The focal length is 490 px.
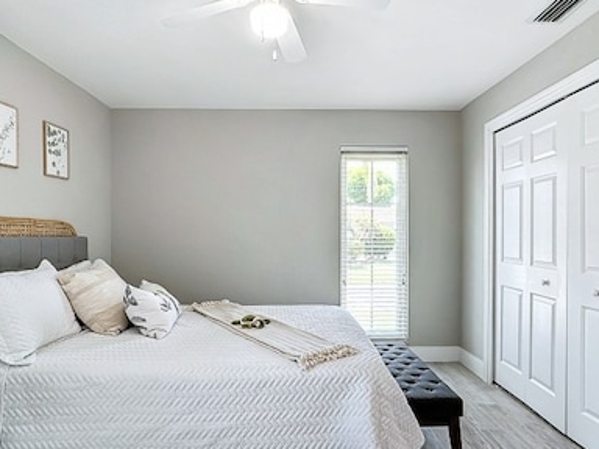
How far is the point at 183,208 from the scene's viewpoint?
15.3ft

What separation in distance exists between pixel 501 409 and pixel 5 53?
403 centimetres

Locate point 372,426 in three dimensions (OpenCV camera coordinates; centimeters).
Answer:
(31, 86, 206)

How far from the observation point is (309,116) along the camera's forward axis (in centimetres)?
466

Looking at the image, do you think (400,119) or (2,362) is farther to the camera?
(400,119)

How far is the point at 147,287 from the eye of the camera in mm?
3261

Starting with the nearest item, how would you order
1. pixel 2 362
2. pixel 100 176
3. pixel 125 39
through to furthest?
pixel 2 362 → pixel 125 39 → pixel 100 176

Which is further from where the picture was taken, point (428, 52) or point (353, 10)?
point (428, 52)

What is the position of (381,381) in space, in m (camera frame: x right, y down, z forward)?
(0.37, 0.70, 2.16)

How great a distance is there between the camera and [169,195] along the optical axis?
4.66 m

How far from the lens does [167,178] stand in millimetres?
4654

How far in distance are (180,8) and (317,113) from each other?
2.21 meters

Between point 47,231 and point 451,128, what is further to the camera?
point 451,128

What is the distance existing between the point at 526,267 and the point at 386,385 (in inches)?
73.4

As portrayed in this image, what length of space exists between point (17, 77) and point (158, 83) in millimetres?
1025

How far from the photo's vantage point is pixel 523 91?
11.3 ft

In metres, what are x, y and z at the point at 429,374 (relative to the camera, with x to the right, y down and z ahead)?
(0.74, 0.85, 2.71)

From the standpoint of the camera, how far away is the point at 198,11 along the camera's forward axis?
2202 millimetres

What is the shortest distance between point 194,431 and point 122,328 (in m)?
0.92

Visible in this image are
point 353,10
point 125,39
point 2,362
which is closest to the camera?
point 2,362

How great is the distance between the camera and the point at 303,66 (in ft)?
11.4

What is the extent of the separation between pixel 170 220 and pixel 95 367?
263 cm

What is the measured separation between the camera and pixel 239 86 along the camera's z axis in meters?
3.97
